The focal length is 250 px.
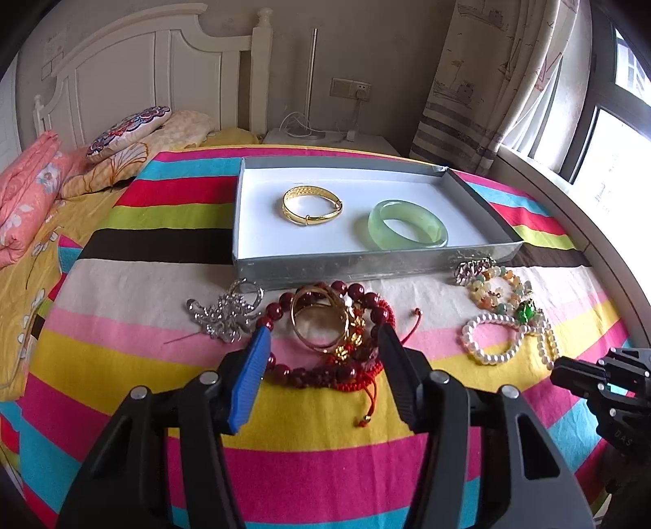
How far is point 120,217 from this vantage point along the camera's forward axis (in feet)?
0.697

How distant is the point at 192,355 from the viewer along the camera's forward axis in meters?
0.132

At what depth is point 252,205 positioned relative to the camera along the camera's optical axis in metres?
0.236

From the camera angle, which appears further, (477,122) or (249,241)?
(477,122)

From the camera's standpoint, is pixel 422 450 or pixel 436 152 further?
pixel 436 152

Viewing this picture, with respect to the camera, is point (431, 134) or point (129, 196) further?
point (431, 134)

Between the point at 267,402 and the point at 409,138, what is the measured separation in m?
1.238

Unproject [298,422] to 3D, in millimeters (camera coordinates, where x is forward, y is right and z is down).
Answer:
(115, -14, 82)

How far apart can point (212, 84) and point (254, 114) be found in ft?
0.814

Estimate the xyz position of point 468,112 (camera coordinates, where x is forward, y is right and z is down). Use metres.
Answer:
(0.635, 0.496, -0.534)

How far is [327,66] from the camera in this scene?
0.788 metres

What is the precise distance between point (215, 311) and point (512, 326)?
0.784ft

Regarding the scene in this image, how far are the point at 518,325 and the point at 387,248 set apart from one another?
0.140 m

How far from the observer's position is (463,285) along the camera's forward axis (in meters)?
0.199

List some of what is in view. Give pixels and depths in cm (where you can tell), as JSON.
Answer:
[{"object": "gold bangle", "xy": [312, 204]}, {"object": "silver brooch", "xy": [226, 313], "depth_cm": 14.6}, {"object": "jade bangle", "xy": [408, 225]}, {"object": "mixed-bead string", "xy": [498, 293]}, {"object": "red bead bracelet", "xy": [325, 366]}, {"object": "tray", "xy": [480, 195]}]

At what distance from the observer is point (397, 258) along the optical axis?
18.1 centimetres

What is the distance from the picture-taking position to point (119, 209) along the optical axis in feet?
0.721

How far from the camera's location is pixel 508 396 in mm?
58
